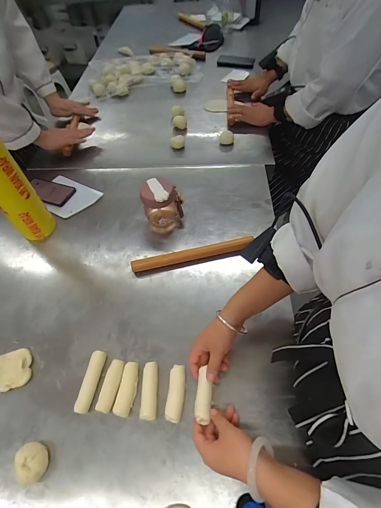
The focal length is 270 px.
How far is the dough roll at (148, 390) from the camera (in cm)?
48.3
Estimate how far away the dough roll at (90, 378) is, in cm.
49.7
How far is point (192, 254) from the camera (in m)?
0.627
